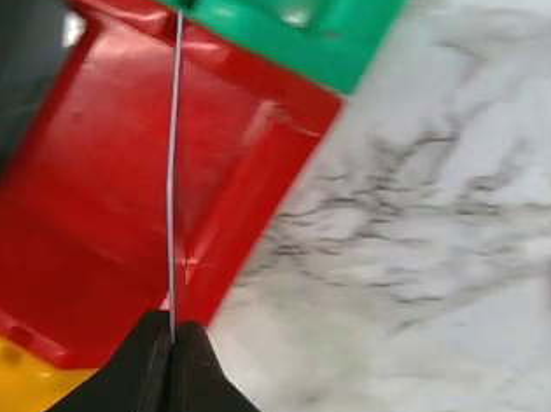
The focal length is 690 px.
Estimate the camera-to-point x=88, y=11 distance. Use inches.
~10.7 inches
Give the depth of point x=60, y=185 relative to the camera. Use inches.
~11.3 inches
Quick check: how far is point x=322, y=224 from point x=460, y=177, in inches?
~2.2 inches
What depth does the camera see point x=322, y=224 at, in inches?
~11.3 inches
